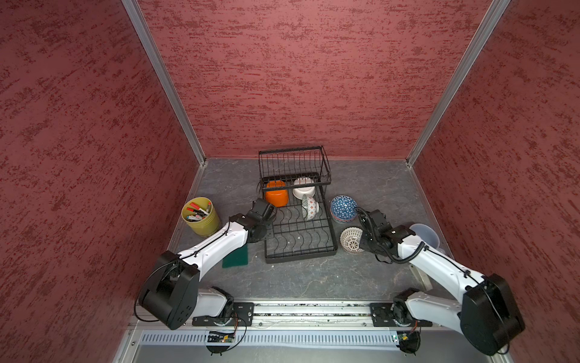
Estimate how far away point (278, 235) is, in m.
0.944
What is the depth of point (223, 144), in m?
1.195
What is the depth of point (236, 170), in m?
1.187
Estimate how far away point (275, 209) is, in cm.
73.9
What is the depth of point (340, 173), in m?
1.180
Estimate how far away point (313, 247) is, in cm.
91.0
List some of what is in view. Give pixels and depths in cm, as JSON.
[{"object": "yellow utensil cup", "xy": [199, 212], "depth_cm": 90.2}, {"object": "red handled tool in cup", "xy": [198, 213], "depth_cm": 90.6}]
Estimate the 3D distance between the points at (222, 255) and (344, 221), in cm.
54.2
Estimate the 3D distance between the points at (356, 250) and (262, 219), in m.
0.430
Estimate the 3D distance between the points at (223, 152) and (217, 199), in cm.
30.6
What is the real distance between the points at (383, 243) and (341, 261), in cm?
31.0
